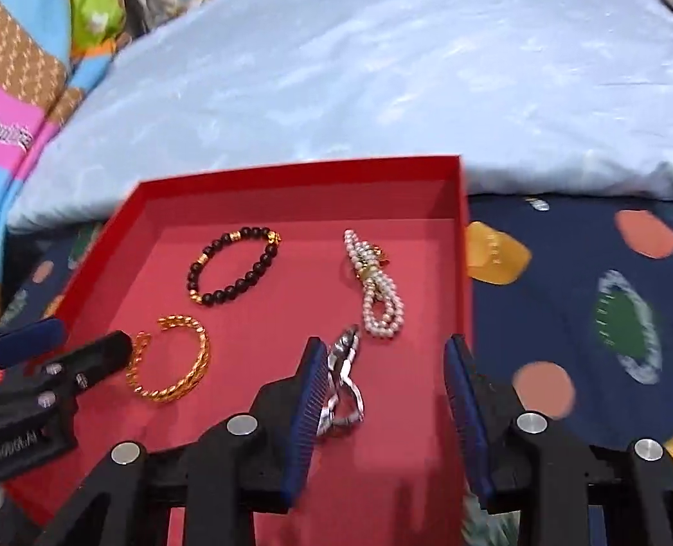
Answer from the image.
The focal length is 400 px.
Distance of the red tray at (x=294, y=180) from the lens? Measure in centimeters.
The depth is 25 centimeters.
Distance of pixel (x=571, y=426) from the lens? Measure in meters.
0.15 meters or so.
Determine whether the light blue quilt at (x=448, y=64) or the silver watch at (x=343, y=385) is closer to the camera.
I'd say the silver watch.
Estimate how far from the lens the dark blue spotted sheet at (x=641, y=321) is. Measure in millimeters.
Close to 170 millimeters.
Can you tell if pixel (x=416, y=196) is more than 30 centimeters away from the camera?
no
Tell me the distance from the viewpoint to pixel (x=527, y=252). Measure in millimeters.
Roughly 218 millimeters from the viewpoint.
